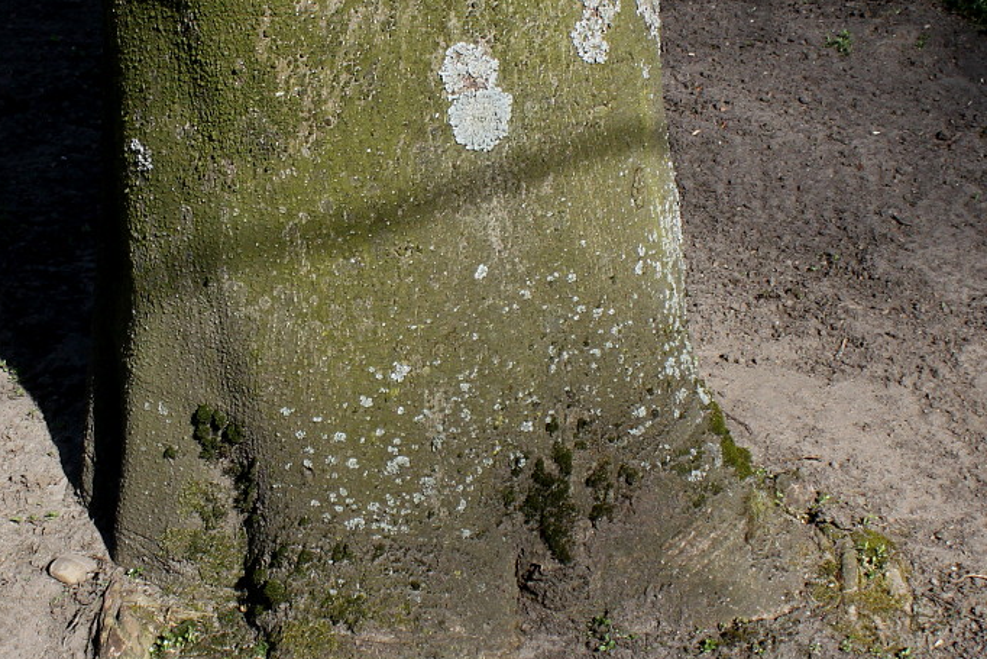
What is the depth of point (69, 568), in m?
3.029
